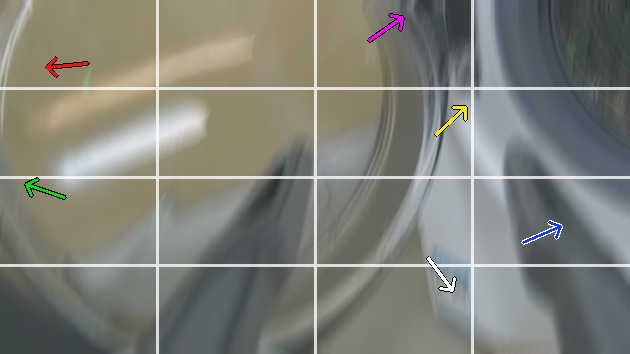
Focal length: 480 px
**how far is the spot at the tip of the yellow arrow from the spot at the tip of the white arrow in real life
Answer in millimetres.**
295 mm

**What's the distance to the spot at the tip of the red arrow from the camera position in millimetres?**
333 mm

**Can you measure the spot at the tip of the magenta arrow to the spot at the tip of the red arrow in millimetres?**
262 mm

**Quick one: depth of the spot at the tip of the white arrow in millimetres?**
670 mm

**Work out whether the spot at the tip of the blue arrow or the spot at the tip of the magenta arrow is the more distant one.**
The spot at the tip of the magenta arrow

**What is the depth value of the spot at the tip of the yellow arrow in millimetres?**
500 mm

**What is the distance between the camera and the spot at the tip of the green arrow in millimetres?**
348 mm

